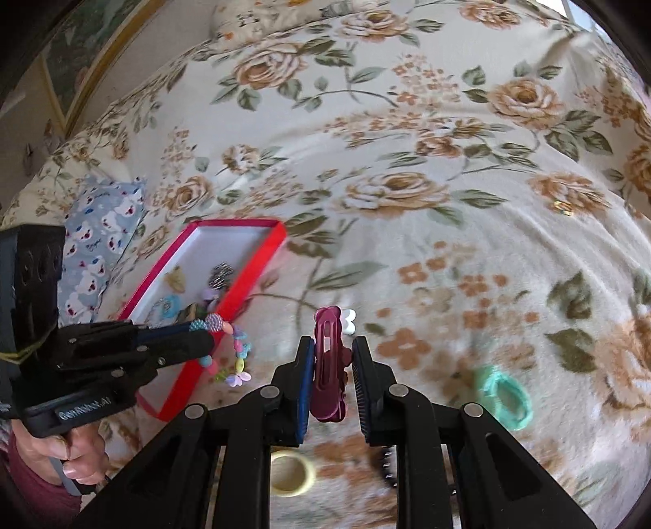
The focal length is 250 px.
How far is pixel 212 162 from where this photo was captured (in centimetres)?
53.6

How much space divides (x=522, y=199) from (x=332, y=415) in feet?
1.054

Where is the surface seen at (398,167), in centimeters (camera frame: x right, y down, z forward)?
(10.8, -17.6, 35.9)

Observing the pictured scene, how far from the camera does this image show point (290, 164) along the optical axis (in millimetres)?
496

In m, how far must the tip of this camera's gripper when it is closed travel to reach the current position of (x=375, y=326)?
0.084

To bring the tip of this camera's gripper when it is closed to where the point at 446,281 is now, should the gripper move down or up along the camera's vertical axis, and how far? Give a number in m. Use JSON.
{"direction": "up", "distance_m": 0.034}

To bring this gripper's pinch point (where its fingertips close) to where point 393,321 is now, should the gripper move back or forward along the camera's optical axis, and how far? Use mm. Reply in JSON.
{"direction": "forward", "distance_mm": 73}

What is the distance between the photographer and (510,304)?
0.549 feet

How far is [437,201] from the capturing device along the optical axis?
0.279 meters

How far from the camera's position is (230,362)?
22.5 cm

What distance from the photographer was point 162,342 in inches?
4.77

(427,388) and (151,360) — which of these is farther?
(427,388)

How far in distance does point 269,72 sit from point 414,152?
381mm

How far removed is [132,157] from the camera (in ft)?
1.900

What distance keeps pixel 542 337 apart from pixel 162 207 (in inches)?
33.34

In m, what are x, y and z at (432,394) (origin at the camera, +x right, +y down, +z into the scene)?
(0.070, 0.079, 0.149)

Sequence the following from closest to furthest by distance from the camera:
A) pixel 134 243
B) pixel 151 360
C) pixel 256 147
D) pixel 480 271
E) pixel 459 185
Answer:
pixel 151 360
pixel 480 271
pixel 459 185
pixel 256 147
pixel 134 243

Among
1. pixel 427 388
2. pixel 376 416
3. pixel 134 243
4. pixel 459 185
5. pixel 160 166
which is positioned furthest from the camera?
pixel 134 243

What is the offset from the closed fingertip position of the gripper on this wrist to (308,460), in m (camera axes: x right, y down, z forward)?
(-0.016, 0.085, 0.007)

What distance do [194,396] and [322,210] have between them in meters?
0.290

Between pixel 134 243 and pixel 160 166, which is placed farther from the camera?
pixel 134 243

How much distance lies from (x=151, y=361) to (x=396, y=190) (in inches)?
12.91

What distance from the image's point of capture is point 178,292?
330 mm

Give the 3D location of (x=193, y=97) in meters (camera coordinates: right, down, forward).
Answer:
(-0.352, -0.466, 0.446)

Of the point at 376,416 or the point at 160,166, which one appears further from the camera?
the point at 160,166

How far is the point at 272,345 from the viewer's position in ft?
0.735

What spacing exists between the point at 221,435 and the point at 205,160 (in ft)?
2.155
